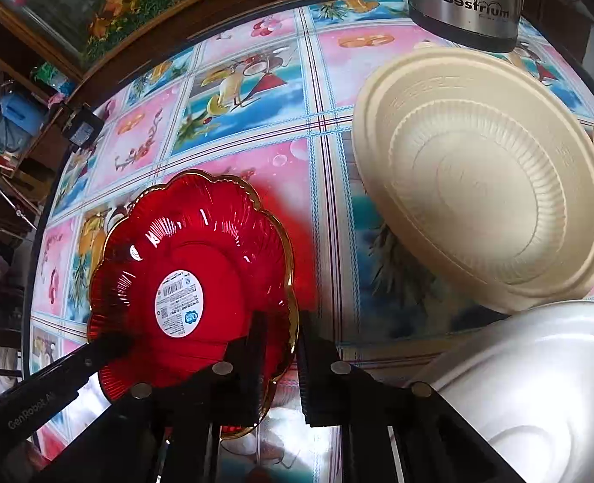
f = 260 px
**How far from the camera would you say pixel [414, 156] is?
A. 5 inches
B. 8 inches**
A

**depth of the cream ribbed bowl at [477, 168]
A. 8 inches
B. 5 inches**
B

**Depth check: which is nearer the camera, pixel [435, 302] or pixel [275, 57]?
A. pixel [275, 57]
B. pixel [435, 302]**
B

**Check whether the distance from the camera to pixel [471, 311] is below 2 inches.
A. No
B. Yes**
A

